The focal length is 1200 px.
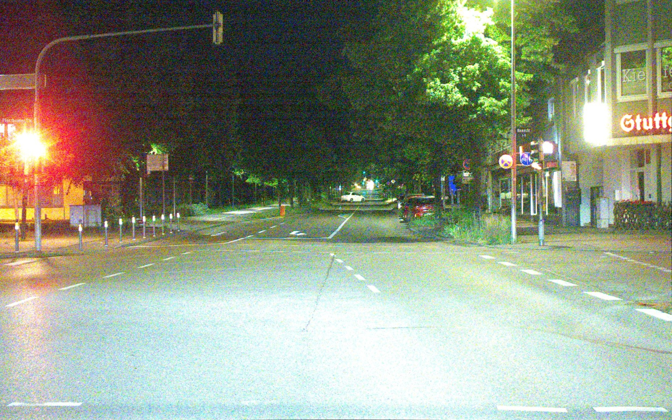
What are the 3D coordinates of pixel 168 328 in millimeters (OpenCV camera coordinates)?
(-1857, 1366, 13452)

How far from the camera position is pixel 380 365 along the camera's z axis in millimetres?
10647

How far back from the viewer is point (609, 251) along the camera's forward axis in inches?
1234

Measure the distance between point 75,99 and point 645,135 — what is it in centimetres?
2938

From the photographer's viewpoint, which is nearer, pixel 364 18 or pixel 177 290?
pixel 177 290

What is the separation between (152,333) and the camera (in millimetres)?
12968

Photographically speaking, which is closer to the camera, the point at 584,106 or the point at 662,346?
the point at 662,346

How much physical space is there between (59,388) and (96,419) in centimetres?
154

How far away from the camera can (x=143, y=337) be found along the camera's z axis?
12713mm

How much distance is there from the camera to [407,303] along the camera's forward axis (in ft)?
55.2

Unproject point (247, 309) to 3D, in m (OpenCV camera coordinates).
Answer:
(-1.14, 1.36, 15.79)

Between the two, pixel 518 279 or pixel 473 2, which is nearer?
pixel 518 279

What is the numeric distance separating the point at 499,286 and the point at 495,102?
19.5 metres

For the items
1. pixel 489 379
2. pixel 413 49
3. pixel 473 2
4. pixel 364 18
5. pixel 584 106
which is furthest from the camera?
pixel 364 18

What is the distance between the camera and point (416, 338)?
1265cm

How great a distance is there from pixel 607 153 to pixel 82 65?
87.7 ft

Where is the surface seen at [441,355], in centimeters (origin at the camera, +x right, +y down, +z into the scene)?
(103, 142, 1148)

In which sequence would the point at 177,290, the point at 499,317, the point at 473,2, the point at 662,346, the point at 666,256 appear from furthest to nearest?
the point at 473,2 → the point at 666,256 → the point at 177,290 → the point at 499,317 → the point at 662,346

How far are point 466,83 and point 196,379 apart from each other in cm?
3002

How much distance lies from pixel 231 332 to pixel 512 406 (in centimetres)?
504

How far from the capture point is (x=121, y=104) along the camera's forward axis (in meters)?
61.5

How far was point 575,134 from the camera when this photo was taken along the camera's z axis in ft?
168

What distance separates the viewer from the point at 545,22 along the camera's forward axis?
42.5 m
